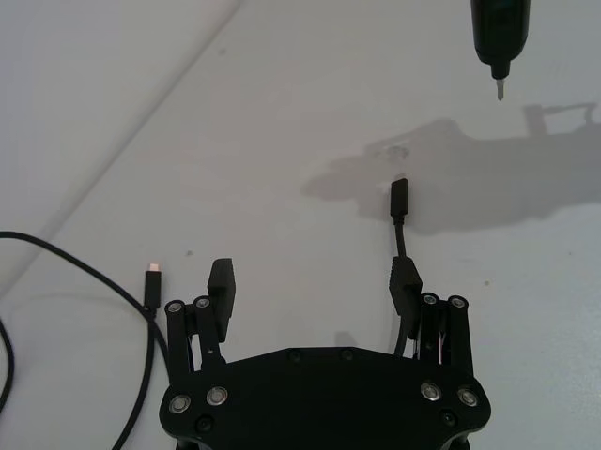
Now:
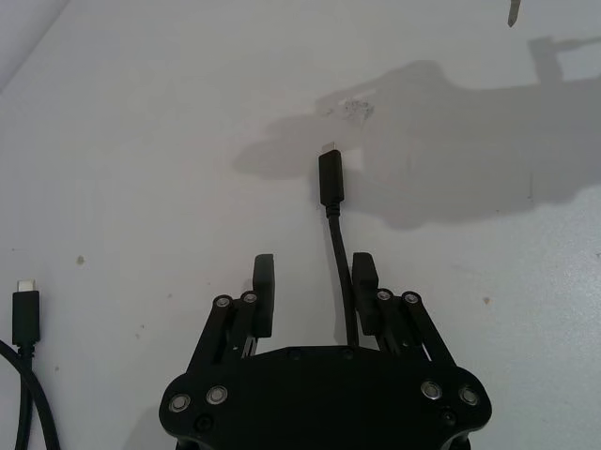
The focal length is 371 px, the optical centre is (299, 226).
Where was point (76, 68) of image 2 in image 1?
[192, 122]
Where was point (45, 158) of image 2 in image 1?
[167, 183]
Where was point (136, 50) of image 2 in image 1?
[236, 110]
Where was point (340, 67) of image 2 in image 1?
[385, 123]
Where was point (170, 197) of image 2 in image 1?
[258, 210]
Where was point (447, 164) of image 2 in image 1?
[459, 190]
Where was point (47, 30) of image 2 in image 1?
[170, 96]
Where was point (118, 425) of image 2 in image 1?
hidden
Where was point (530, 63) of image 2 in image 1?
[523, 122]
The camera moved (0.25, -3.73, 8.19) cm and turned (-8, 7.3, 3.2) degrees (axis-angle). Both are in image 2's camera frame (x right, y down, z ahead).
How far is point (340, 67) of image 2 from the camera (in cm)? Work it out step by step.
In image 1: (385, 123)
Lens distortion: small
Without the rotation = (385, 123) rotated by (8, -7.3, -3.2) degrees = (332, 64)
Parallax in x = 332 - 340 = -8 px, too small to triangulate
Estimated depth: about 23.2 cm
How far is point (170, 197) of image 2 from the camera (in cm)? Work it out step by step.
In image 1: (258, 210)
Lens distortion: small
Without the rotation = (258, 210) rotated by (8, -7.3, -3.2) degrees = (206, 160)
Parallax in y = 160 - 197 = -37 px
Pixels from centre = 160 - 226 = -66 px
Depth = (focal length * move down - pixels from centre * move ahead) / parallax = (371 * (-3.73) - (-66) * 8.19) / (-37) = (-1383.83 - (-540.54)) / (-37) = -843.29 / (-37) = 22.8 cm
